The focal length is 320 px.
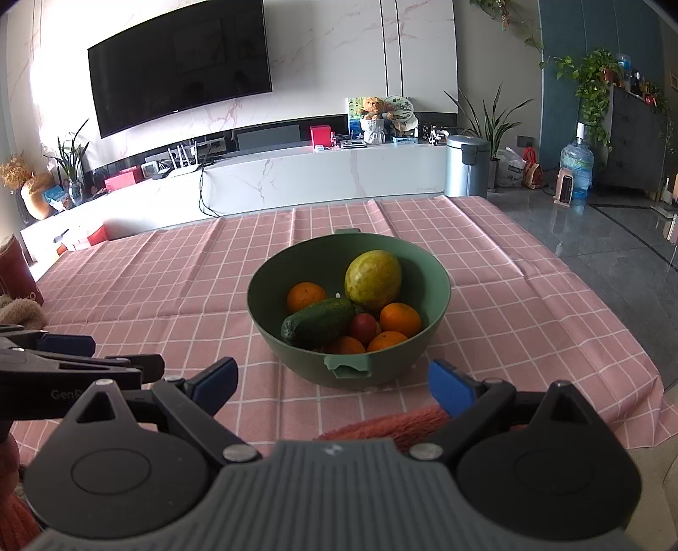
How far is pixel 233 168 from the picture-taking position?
1646 mm

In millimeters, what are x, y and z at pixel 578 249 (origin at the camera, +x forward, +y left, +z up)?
(1229, -1207, 177)

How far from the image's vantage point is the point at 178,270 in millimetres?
509

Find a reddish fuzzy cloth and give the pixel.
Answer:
(389, 424)

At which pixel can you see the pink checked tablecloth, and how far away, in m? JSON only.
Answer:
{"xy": [169, 288], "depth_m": 0.462}

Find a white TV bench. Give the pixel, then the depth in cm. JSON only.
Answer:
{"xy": [318, 173], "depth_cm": 172.4}

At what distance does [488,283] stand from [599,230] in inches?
67.83

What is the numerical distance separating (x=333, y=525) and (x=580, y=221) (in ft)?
6.991

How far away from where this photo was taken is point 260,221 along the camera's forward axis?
0.640 metres

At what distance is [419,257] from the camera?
34.1cm

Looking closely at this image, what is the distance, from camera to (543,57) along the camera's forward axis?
150.0cm

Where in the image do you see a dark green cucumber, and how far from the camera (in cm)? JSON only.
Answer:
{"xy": [318, 323], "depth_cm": 24.8}

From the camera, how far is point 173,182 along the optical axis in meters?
1.626

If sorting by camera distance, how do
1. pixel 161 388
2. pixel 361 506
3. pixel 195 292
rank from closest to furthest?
pixel 361 506
pixel 161 388
pixel 195 292

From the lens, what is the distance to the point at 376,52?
1.534 m

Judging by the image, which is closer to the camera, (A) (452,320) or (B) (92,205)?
(A) (452,320)

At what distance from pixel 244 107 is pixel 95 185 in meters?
1.271

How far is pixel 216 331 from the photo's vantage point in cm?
37.3

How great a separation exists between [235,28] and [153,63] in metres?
0.540

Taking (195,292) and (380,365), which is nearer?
(380,365)

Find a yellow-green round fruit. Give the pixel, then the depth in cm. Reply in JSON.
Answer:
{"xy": [373, 274], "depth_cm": 32.6}

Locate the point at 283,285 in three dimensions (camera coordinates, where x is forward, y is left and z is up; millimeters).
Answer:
(356, 59, 1)

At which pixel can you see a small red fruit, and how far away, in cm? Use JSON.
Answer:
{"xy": [362, 328], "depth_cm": 30.6}
